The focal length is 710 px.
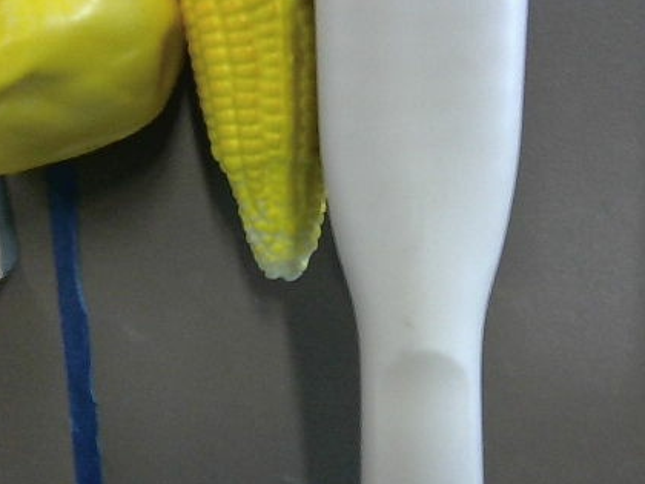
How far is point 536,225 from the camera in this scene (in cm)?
21.3

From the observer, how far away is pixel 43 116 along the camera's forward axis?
0.577ft

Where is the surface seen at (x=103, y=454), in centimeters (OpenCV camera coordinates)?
(-7.5, 7.2, 25.1)

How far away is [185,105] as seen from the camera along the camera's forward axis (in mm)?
219

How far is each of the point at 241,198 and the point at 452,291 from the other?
67mm

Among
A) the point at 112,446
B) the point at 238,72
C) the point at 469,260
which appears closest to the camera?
the point at 469,260

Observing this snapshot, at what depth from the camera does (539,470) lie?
0.231 metres

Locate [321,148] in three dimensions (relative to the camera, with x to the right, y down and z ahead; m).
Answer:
(0.000, -0.017, 0.125)

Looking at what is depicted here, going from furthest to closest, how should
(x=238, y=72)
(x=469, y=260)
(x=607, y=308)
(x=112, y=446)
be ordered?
(x=112, y=446) → (x=607, y=308) → (x=238, y=72) → (x=469, y=260)

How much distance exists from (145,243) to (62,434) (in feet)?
0.247

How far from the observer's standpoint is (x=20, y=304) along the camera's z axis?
24.2 cm

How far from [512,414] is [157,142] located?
0.142 metres

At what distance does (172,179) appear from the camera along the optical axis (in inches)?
8.87

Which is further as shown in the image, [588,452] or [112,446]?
[112,446]

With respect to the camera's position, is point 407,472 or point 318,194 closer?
point 407,472

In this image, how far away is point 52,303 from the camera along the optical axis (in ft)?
0.790

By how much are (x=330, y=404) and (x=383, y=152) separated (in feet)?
0.456

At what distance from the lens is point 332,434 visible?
23.8 centimetres

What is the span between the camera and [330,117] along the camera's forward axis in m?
0.120

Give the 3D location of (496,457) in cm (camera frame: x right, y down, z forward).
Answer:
(5.7, 7.0, 23.2)

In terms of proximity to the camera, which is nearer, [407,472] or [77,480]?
[407,472]

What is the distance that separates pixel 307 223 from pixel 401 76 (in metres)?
0.060

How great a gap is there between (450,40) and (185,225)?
0.137m
